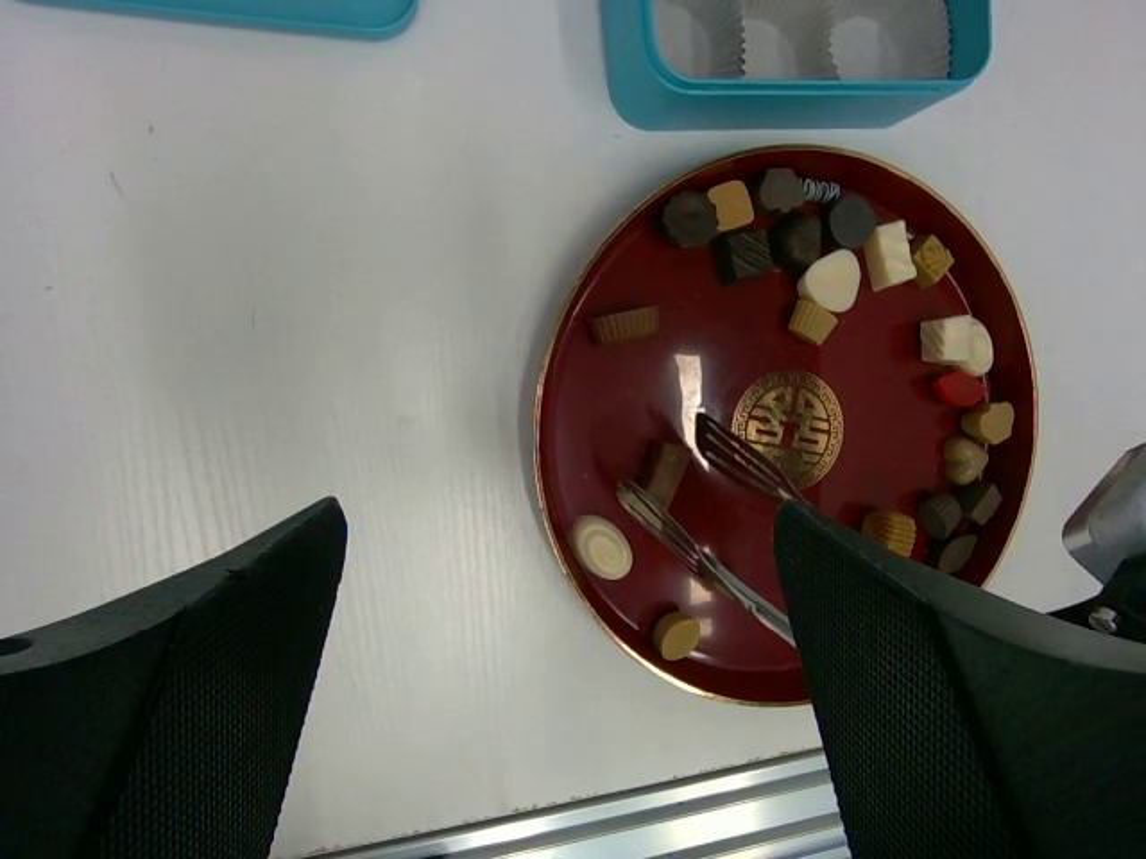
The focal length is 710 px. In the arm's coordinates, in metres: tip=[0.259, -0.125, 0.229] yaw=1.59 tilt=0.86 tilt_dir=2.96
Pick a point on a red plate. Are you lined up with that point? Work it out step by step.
Red plate: at (611, 401)
Where the gripper would land, going straight down: (465, 454)
Offset right in the picture ≈ 0.075 m
Offset up in the picture ≈ 0.027 m
Picture right, in the arm's axes = (cos(yaw), sin(yaw)) = (cos(1.59), sin(1.59)) = (-0.019, 1.000)
Picture up, in the arm's axes = (-sin(yaw), cos(yaw)) = (-1.000, -0.019)
Move = offset right × picture right + offset up × picture up = 0.075 × (-0.019, 1.000) + 0.027 × (-1.000, -0.019) = (-0.028, 0.074) m
Target = tip + move = (0.259, -0.125) + (-0.028, 0.074) = (0.231, -0.051) m
Length of the move = √((-0.028)² + 0.074²) = 0.079 m
Lined up (within 0.02 m)? 0.079 ≥ 0.02, so no
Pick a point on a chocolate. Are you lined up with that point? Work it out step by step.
Chocolate: at (690, 222)
Where the gripper would land, going straight down: (465, 454)
Offset right in the picture ≈ 0.109 m
Offset up in the picture ≈ 0.117 m
Picture right, in the arm's axes = (cos(yaw), sin(yaw)) = (cos(1.59), sin(1.59)) = (-0.019, 1.000)
Picture up, in the arm's axes = (-sin(yaw), cos(yaw)) = (-1.000, -0.019)
Move = offset right × picture right + offset up × picture up = 0.109 × (-0.019, 1.000) + 0.117 × (-1.000, -0.019) = (-0.119, 0.107) m
Target = tip + move = (0.259, -0.125) + (-0.119, 0.107) = (0.140, -0.018) m
Length of the move = √((-0.119)² + 0.107²) = 0.160 m
Lined up (within 0.02 m)? 0.160 ≥ 0.02, so no
